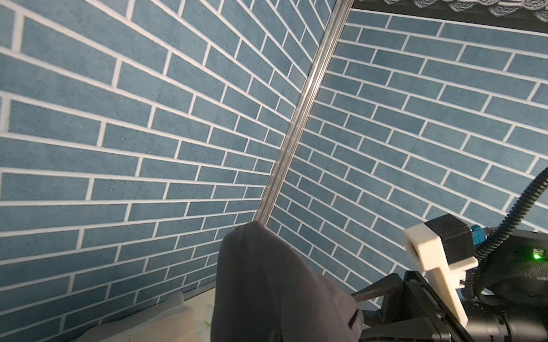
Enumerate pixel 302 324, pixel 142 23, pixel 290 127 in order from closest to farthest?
pixel 302 324 → pixel 142 23 → pixel 290 127

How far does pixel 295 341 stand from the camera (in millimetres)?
73

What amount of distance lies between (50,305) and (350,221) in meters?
0.644

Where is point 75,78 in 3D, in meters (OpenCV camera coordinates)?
(-0.241, -0.104, 0.321)

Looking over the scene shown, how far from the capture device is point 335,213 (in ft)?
2.240

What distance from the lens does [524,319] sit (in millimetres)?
199

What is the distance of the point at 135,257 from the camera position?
0.491 meters

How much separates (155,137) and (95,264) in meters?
0.236

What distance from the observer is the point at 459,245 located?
187mm

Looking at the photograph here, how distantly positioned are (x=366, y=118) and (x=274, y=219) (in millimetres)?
402

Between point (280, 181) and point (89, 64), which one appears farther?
point (280, 181)

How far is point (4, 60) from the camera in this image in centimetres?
27.1

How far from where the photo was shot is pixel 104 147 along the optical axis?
373 millimetres

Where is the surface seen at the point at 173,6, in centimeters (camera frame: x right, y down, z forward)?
(-14.3, -22.1, 38.1)

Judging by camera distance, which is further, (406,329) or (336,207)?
(336,207)

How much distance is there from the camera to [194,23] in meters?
0.413

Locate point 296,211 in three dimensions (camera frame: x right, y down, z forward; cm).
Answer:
(7.2, 12.7, 74.7)

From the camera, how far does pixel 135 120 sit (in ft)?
1.294

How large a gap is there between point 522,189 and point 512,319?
413mm

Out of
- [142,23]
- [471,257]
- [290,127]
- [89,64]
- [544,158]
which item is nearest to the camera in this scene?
[471,257]

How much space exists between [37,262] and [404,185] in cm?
72.2

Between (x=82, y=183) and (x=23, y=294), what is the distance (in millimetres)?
173
